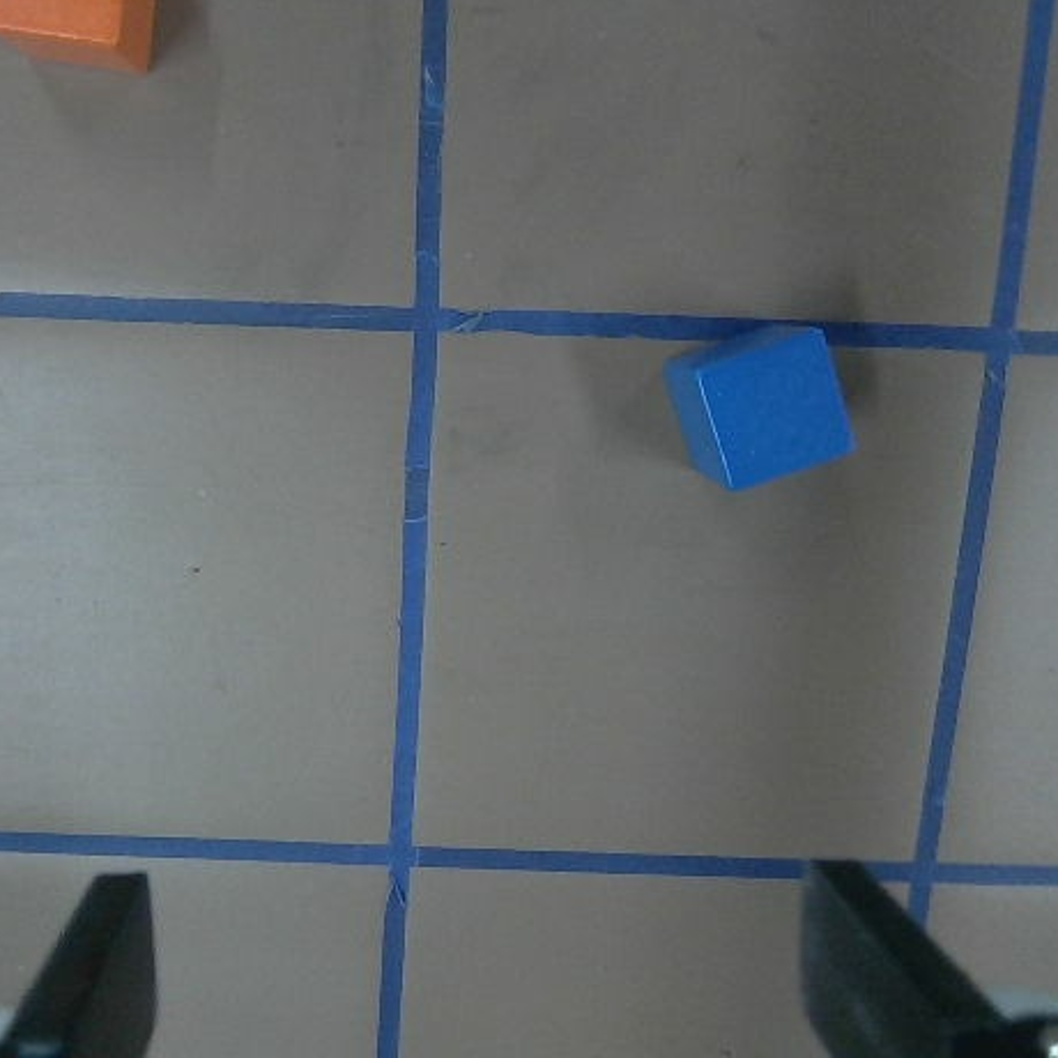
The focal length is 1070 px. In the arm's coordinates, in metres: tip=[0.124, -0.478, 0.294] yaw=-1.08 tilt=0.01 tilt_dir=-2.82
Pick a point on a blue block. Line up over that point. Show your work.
Blue block: at (757, 396)
Going straight down, the gripper lands at: (422, 559)
Offset right in the image ≈ 0.124 m
Offset up in the image ≈ 0.066 m
Image right, in the arm's axes = (cos(yaw), sin(yaw)) = (cos(-1.08), sin(-1.08)) = (0.471, -0.882)
Image up, in the arm's axes = (-sin(yaw), cos(yaw)) = (0.882, 0.471)
Move = offset right × image right + offset up × image up = 0.124 × (0.471, -0.882) + 0.066 × (0.882, 0.471) = (0.117, -0.078) m
Target = tip + move = (0.124, -0.478) + (0.117, -0.078) = (0.241, -0.556) m
Distance to move = √(0.117² + (-0.078)²) = 0.141 m
Lined up before moving (within 0.02 m)? 0.141 ≥ 0.02, so no
